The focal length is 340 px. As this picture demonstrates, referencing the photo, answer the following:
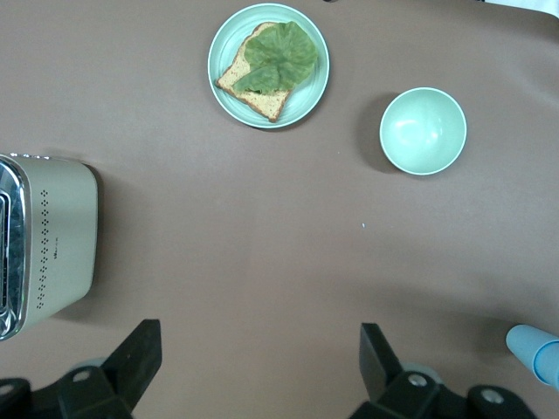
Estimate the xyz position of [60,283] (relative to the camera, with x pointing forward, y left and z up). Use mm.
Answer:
(509, 336, -106)

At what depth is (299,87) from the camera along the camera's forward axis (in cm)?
56.8

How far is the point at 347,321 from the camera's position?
2.005ft

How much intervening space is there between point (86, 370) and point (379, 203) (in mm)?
542

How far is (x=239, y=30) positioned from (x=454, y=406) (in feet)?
1.964

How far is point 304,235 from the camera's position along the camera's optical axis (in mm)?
600

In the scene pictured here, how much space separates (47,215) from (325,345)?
1.617 feet

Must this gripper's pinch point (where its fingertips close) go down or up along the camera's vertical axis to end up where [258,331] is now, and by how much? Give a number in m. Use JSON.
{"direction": "down", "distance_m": 0.153}

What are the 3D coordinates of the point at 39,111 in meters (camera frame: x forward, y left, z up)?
(0.590, 0.427, 0.180)

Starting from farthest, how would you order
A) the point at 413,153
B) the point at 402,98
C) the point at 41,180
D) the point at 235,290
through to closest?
1. the point at 235,290
2. the point at 413,153
3. the point at 402,98
4. the point at 41,180

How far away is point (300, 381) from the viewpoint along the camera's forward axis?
24.54 inches

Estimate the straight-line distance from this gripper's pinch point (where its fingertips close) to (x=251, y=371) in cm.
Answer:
51.6

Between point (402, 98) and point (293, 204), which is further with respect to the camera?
point (293, 204)

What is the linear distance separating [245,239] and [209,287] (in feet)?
0.365

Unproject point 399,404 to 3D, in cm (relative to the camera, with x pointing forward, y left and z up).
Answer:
(9.1, -3.2, -5.2)

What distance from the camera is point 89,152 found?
59.5 cm

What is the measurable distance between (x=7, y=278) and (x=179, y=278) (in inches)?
9.73

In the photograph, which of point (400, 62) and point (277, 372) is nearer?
point (400, 62)

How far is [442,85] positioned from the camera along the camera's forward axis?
0.571 meters

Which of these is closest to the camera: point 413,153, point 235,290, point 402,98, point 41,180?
point 41,180

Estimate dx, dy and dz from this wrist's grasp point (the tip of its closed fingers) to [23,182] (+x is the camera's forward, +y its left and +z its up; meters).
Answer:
(0.265, 0.321, 0.101)

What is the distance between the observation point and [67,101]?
1.929 feet

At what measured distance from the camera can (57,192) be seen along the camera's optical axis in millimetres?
485

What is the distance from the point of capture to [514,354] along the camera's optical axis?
0.609m

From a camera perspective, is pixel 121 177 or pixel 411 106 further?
pixel 121 177

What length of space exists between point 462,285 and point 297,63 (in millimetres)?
480

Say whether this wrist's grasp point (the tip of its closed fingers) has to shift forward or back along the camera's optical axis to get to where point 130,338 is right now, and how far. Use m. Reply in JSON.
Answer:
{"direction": "back", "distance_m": 0.035}
